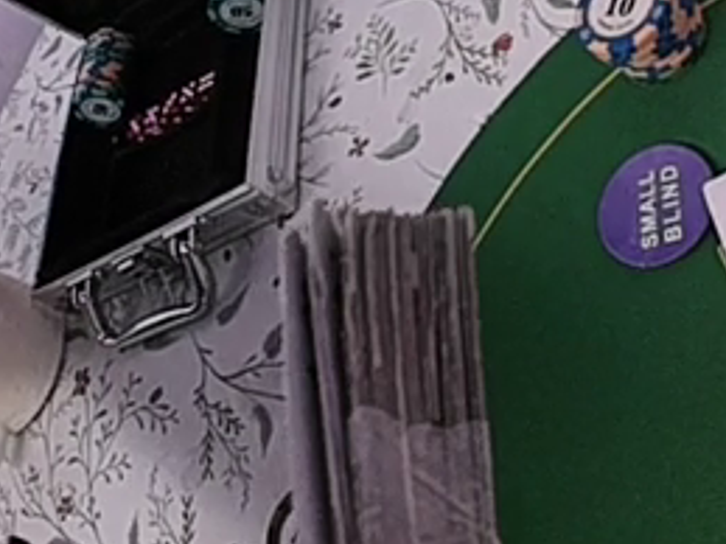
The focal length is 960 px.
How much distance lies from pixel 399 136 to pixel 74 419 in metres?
0.267

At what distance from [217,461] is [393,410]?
0.396 m

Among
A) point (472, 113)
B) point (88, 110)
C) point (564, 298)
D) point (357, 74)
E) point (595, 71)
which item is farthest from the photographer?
point (88, 110)

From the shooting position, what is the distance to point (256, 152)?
0.465 meters

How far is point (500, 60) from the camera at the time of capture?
0.415 m

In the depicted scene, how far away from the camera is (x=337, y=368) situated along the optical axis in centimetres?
6.9

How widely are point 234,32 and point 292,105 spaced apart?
85 millimetres

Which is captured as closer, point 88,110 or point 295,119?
point 295,119

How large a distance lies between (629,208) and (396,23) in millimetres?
192

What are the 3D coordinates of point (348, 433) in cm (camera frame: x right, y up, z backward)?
(-0.1, -1.2, -6.9)

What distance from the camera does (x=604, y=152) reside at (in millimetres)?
356

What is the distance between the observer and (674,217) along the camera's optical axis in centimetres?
32.1

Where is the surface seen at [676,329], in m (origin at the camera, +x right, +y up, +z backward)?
(0.105, -0.021, -0.309)

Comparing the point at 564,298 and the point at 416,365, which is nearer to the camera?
the point at 416,365

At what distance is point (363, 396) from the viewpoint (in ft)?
0.225

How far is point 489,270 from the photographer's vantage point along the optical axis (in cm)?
37.5

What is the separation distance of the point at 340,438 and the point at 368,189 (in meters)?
0.380

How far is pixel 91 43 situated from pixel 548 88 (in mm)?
363

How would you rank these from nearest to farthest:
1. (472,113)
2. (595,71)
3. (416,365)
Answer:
(416,365)
(595,71)
(472,113)

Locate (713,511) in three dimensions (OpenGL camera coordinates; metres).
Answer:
(0.107, -0.077, -0.278)

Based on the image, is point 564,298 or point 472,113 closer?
point 564,298

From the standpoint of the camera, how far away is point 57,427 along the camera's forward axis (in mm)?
562

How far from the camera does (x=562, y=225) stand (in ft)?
1.174
